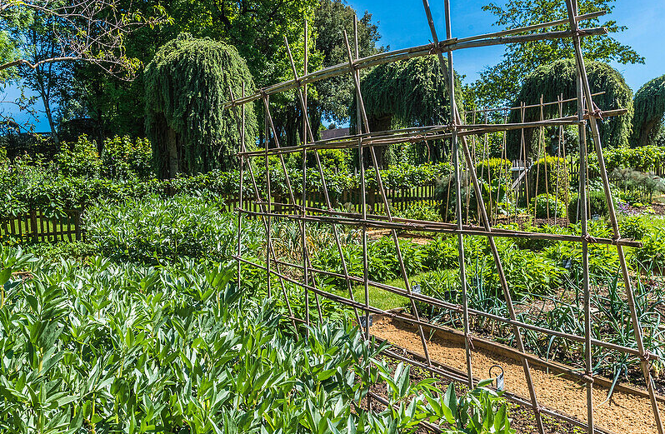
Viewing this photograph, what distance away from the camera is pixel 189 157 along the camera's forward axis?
12460 millimetres

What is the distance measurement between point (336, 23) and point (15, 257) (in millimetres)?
26197

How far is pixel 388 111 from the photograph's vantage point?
16.2 m

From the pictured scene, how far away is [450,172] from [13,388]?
32.4 feet

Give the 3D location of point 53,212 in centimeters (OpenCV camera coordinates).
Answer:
(-462, -9, 849)

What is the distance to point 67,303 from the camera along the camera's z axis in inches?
85.3

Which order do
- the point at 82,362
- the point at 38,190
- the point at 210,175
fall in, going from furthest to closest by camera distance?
the point at 210,175 > the point at 38,190 > the point at 82,362

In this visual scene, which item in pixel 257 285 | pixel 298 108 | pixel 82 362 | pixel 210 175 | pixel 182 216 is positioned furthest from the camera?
pixel 298 108

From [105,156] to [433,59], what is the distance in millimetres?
10322

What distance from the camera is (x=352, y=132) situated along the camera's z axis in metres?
17.4

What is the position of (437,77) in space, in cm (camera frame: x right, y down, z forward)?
(326, -432, 1507)

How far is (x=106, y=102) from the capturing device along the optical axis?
2275 cm

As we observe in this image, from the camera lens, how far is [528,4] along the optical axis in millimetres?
20829

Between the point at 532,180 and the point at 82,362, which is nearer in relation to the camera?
the point at 82,362

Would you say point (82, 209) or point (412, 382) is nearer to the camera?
point (412, 382)

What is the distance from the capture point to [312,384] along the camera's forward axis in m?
1.52

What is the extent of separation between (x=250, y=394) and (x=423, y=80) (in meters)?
14.8

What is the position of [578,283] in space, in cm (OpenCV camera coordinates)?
(231, 62, 452)

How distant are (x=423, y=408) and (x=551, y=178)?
11617mm

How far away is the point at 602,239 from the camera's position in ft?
4.89

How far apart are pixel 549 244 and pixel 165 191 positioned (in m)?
7.92

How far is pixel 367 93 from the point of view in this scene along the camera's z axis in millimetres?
17107
